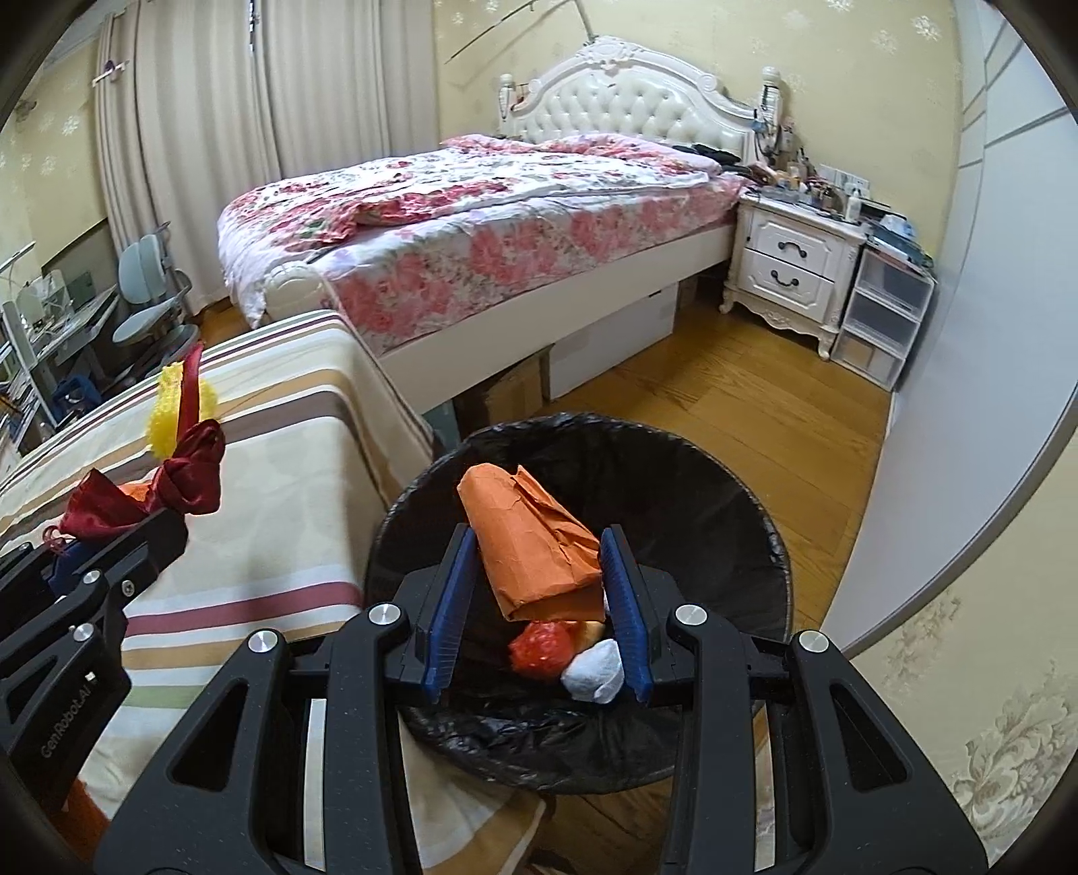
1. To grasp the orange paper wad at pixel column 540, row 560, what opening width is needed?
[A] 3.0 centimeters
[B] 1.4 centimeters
[A] 3.0 centimeters
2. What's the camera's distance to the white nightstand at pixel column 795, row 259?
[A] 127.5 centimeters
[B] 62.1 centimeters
[A] 127.5 centimeters
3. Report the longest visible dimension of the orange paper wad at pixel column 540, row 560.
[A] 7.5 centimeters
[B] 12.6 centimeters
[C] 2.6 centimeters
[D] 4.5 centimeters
[D] 4.5 centimeters
